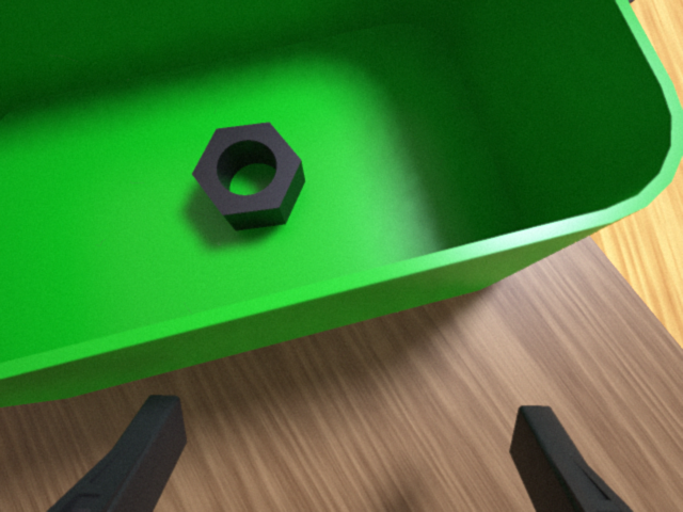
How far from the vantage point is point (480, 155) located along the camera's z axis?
0.186 meters

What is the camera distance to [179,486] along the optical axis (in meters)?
0.153

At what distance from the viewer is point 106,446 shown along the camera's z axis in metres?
0.157

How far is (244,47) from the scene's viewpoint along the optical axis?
0.642 ft

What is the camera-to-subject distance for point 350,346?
0.167 metres

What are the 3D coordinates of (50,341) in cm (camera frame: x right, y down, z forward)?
(-11.9, 3.5, 16.4)

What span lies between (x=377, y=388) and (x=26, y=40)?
0.662ft

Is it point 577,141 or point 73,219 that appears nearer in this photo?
point 577,141

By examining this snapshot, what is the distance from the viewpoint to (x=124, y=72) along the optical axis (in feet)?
0.627

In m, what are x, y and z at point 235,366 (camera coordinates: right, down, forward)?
(-0.044, 0.045, 0.164)

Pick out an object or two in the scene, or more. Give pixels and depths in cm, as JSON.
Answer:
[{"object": "nut", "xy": [242, 154], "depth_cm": 17.4}, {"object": "bin", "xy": [369, 137], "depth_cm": 18.8}]

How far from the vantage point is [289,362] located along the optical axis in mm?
165

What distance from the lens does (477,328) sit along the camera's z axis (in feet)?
0.553

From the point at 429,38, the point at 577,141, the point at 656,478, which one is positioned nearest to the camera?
the point at 577,141

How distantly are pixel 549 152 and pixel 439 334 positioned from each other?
0.082 metres

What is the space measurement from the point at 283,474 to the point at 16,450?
0.105 m

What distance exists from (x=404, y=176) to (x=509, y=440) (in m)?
0.118

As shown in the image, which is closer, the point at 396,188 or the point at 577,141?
the point at 577,141
